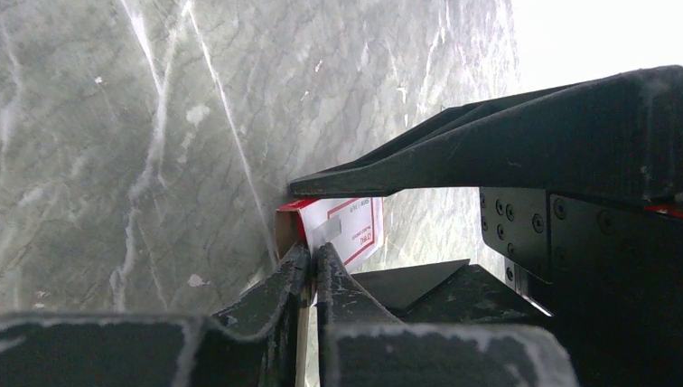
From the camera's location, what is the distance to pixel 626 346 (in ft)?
0.317

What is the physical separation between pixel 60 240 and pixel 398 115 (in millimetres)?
183

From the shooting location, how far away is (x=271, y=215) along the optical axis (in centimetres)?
15.3

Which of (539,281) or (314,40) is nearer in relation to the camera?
(539,281)

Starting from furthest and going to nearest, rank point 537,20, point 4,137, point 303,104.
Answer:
point 537,20, point 303,104, point 4,137

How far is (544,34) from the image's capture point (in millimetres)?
477

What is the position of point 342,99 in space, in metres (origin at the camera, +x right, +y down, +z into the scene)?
(0.001, -0.045, 0.188)

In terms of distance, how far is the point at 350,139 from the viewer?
7.66 inches

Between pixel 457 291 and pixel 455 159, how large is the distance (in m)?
0.057

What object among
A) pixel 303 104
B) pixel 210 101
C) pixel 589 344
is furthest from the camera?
pixel 303 104

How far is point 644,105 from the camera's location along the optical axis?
0.223 feet

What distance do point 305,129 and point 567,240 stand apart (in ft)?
0.345

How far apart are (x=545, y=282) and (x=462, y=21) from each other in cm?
24.6

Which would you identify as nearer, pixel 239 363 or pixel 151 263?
pixel 239 363

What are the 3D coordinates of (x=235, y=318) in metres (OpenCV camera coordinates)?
(-0.021, 0.025, 0.075)

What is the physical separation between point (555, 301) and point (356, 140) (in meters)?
0.114

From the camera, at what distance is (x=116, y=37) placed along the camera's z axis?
4.11 inches

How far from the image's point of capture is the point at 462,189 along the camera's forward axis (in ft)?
1.059

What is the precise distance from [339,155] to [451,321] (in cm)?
9.4

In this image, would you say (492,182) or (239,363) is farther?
(492,182)

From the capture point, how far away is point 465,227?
33.5 cm

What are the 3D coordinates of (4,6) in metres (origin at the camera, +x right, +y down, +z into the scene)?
(-0.075, -0.042, 0.085)

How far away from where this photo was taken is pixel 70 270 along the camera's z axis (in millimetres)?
97
